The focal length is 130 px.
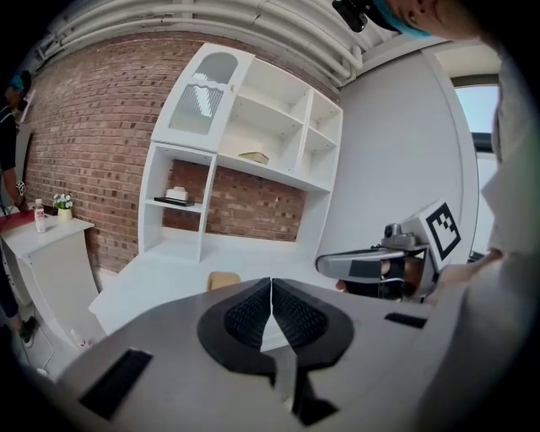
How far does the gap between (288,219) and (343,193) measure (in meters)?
0.571

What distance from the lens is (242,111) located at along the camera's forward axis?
2.026 ft

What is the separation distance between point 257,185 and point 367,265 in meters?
0.886

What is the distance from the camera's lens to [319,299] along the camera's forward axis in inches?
2.46

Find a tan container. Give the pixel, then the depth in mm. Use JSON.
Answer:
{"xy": [224, 278], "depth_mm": 464}

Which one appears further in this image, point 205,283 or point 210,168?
point 210,168

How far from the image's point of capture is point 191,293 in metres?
0.364

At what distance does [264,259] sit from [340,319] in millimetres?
775

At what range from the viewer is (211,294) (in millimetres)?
68

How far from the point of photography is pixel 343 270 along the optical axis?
0.437 feet

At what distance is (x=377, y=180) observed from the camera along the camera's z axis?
0.788 m

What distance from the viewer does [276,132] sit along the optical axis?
806 millimetres

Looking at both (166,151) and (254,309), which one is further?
(166,151)

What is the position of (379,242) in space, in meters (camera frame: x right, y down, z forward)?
(0.762, 0.198, 0.720)

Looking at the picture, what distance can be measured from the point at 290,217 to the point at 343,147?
0.920 m

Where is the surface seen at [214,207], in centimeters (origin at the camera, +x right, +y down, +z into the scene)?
(-38.2, -5.0, 84.0)

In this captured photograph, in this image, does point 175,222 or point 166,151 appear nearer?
point 166,151

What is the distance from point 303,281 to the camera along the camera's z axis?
24.04 inches
